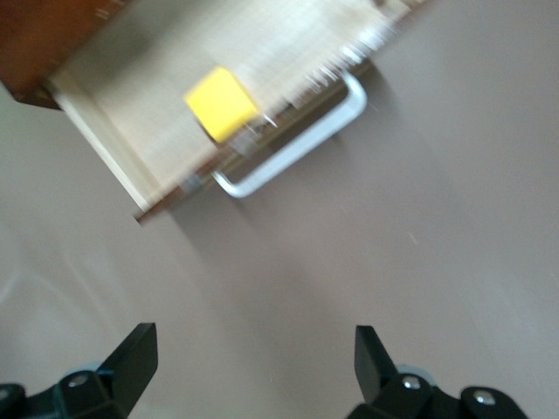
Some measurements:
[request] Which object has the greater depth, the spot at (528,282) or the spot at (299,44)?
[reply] spot at (528,282)
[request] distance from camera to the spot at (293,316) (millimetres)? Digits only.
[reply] 517
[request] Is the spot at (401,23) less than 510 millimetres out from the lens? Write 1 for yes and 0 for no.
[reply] 1
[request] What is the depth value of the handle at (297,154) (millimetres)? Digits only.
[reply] 361
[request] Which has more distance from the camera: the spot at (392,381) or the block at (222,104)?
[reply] block at (222,104)
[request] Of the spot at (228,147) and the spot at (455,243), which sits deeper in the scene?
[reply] spot at (455,243)
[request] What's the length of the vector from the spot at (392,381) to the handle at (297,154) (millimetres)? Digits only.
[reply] 280
